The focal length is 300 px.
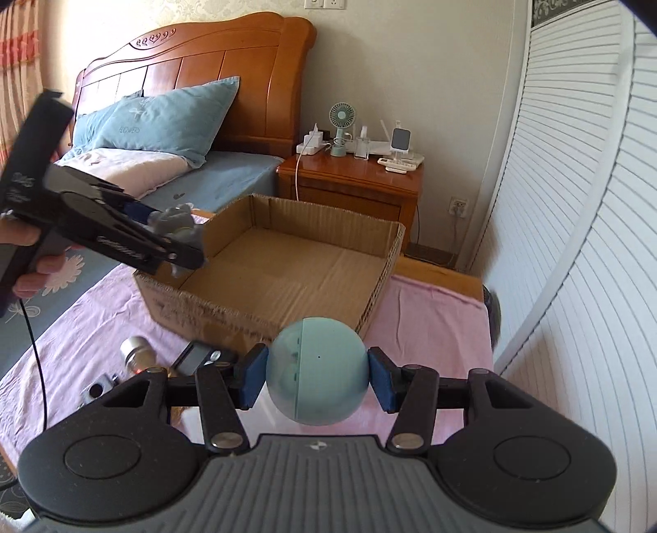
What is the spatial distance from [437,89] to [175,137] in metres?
1.01

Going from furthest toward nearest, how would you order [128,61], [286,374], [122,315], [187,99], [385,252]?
[128,61] → [187,99] → [385,252] → [122,315] → [286,374]

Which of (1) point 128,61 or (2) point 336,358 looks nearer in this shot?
(2) point 336,358

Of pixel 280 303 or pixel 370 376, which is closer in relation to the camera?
pixel 370 376

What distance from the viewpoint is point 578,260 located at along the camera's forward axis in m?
0.39

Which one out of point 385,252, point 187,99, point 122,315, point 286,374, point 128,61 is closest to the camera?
point 286,374

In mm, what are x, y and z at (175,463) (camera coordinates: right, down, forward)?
(-27, 34, 46)

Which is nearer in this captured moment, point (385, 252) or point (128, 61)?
point (385, 252)

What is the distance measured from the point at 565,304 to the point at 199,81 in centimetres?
148.4

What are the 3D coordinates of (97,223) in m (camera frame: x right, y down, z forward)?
(-0.126, -0.034, 0.139)

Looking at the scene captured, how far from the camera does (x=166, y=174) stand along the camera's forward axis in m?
0.88

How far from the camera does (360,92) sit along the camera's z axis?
1060mm

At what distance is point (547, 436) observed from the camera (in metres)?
0.05

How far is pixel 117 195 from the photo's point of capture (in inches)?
8.80

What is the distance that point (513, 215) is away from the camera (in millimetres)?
851

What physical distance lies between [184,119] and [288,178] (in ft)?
1.54

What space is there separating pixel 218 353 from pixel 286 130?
1014 mm

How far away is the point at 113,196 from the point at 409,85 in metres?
1.18

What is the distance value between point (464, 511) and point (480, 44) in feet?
4.43

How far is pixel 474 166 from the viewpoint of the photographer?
1097mm

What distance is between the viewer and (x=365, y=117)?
3.663ft

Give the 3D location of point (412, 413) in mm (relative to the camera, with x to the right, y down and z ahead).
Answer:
(23, 32, 67)

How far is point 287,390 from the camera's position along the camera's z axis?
118 millimetres
